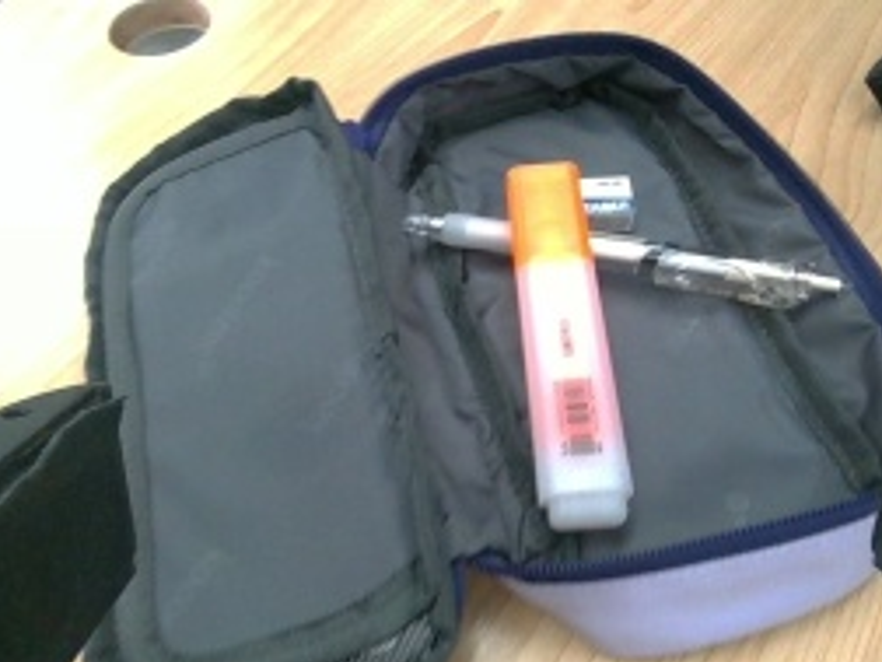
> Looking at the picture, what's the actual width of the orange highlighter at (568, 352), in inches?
1 inch
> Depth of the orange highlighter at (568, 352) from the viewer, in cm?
22 centimetres
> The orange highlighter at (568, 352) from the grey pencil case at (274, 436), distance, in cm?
9 centimetres
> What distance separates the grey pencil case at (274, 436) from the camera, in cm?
22 centimetres
